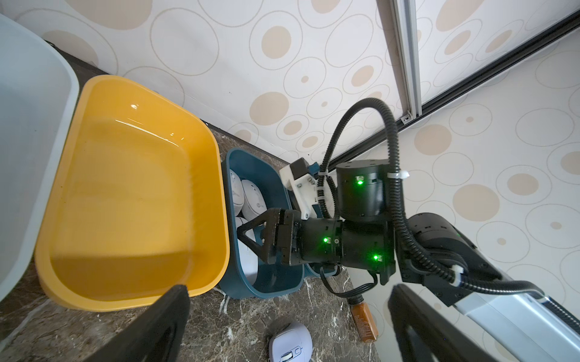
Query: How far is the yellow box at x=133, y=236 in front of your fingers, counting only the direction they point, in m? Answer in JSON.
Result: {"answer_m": 0.122}
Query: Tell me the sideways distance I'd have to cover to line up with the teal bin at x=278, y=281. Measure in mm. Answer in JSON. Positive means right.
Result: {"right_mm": -16}
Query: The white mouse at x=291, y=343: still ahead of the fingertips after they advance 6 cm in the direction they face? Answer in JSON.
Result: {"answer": true}
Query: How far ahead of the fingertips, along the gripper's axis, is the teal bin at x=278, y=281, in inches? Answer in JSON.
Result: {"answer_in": 7.7}
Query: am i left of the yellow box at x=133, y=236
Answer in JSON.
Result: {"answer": false}
